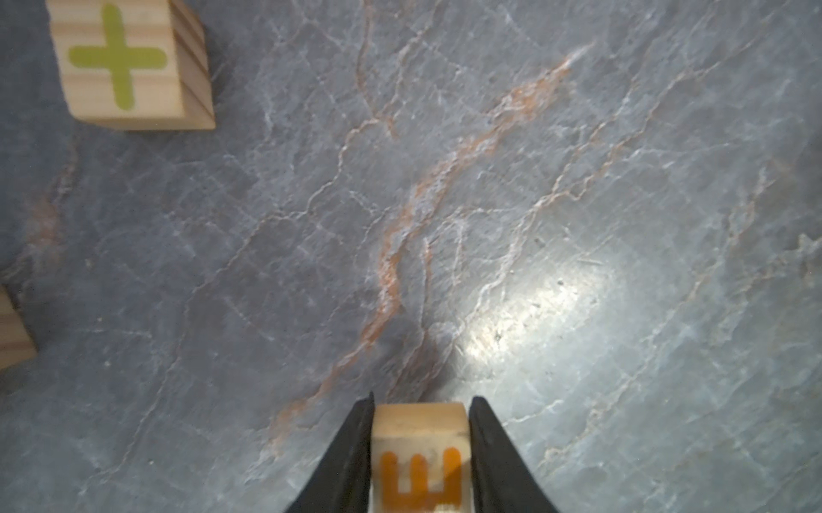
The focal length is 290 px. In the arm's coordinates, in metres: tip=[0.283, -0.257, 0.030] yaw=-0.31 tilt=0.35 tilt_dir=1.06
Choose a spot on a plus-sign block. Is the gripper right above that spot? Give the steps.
Plus-sign block: pixel (129, 47)
Going straight down, the gripper lands at: (413, 415)
Offset right in the image ≈ -0.075 m
Offset up in the image ≈ 0.104 m
Image right, in the arm's axes = (cos(yaw), sin(yaw)) = (cos(-0.31), sin(-0.31)) = (0.952, -0.305)
Image up, in the arm's axes = (-sin(yaw), cos(yaw)) = (0.305, 0.952)
Move = offset right × image right + offset up × image up = -0.075 × (0.952, -0.305) + 0.104 × (0.305, 0.952) = (-0.040, 0.122) m
Goal = tip + move = (0.283, -0.257) + (-0.040, 0.122) = (0.243, -0.135) m
Length of the move = √((-0.040)² + 0.122²) = 0.128 m
Lined up (within 0.02 m)? 0.128 ≥ 0.02, so no
